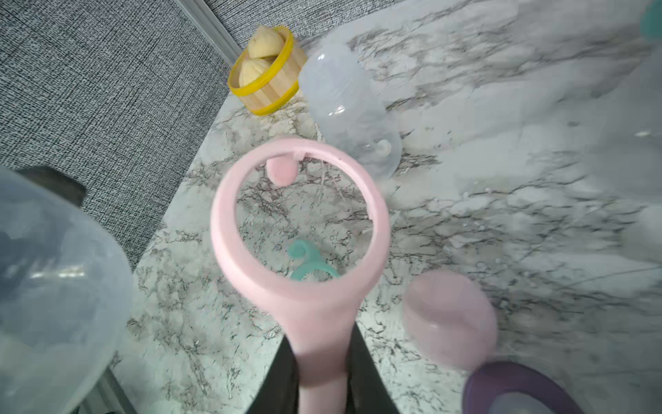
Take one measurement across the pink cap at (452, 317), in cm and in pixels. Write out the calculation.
Actual span ≈ 6.0 cm
Opposite edges: (413, 342), (486, 297)
Span in the image = sqrt((486 - 413)^2 + (342 - 297)^2) = 86 px
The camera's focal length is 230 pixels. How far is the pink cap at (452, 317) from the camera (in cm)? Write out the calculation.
Distance from the camera = focal length * actual span / span in the image = 230 * 6.0 / 86 = 16.0 cm
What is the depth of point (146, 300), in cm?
42.3
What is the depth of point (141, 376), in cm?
34.7
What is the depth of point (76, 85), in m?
0.454
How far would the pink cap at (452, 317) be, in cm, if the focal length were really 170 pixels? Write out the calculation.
Distance from the camera = focal length * actual span / span in the image = 170 * 6.0 / 86 = 11.9 cm
